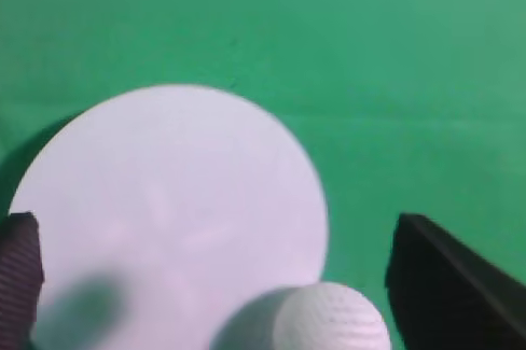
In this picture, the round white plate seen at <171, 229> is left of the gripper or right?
left
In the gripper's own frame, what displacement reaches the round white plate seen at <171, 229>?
left 1.7 centimetres / down 3.8 centimetres / forward 6.8 centimetres
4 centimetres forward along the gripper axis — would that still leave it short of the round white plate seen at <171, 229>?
yes
